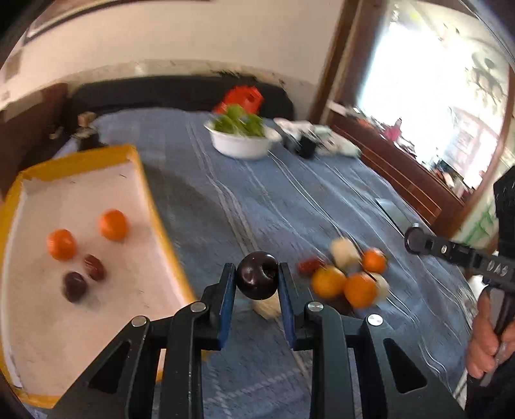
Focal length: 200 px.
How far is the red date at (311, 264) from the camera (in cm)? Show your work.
True size ≈ 2.8 cm
Endpoints: (299, 274), (319, 258)
Size in pixels = √((319 − 299)² + (274 − 258)²) = 26 px
Depth = focal length × true size ÷ size in pixels = 200 × 2.8 ÷ 26 = 21.5 cm
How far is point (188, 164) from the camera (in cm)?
31.3
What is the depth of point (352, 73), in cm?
111.0
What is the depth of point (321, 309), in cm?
7.5
